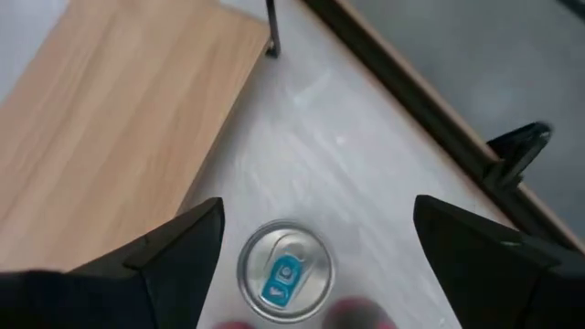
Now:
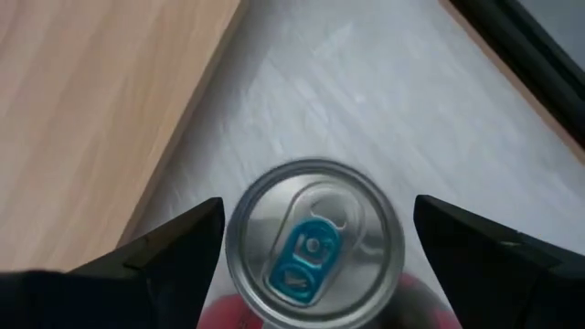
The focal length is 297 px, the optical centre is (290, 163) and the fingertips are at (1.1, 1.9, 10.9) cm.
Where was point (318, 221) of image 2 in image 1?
[289, 257]
